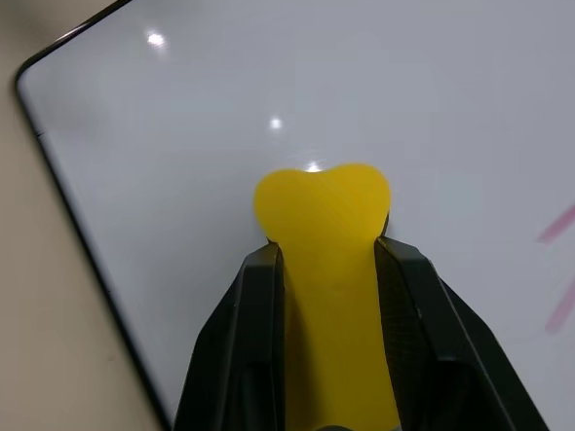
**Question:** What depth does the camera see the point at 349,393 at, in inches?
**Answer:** 3.4 in.

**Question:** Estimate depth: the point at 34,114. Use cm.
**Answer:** 16.0 cm.

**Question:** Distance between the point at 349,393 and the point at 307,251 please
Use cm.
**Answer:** 3.5 cm.

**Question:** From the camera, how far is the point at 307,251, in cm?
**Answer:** 9.9 cm.

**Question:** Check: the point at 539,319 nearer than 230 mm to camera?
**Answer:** Yep.

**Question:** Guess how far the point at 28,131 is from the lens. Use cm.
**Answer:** 15.7 cm.

